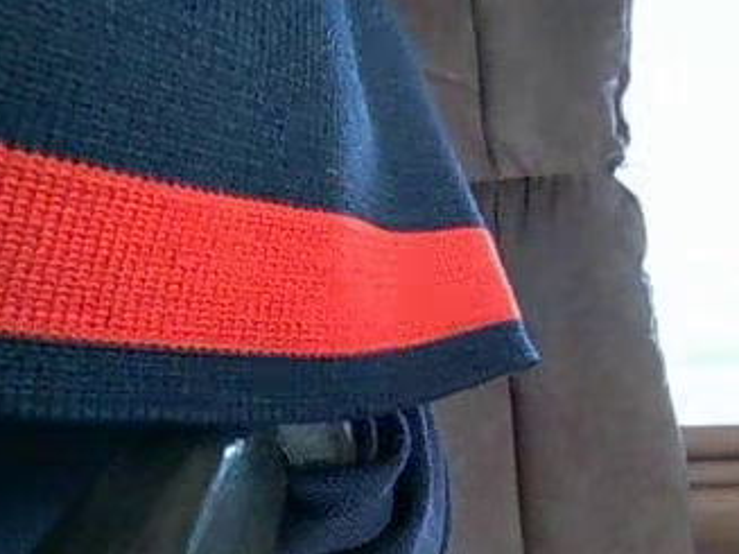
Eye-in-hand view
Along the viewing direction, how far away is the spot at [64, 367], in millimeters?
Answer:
about 70 millimeters
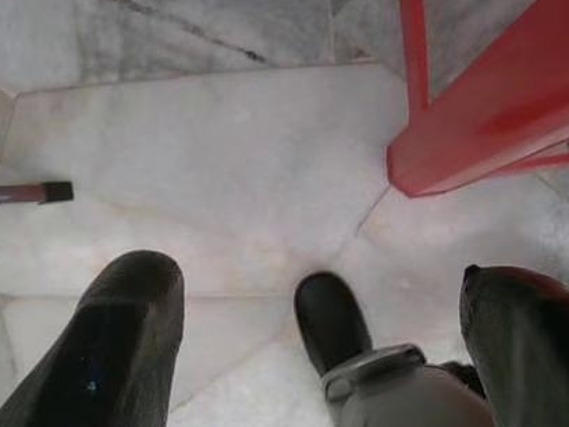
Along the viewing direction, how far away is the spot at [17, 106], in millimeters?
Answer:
about 647 millimeters
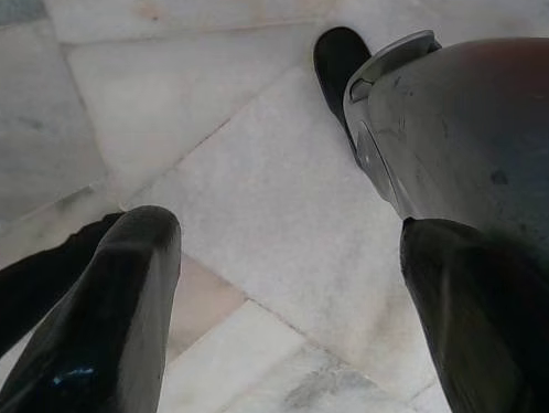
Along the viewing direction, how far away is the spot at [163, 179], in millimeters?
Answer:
about 636 millimeters
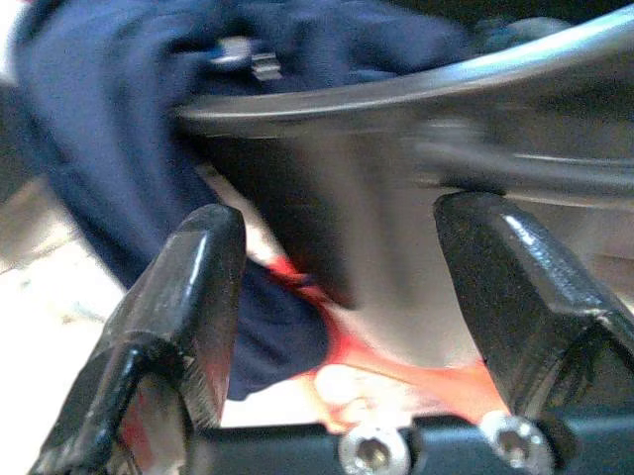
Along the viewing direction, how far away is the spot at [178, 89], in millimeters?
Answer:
about 131 millimeters
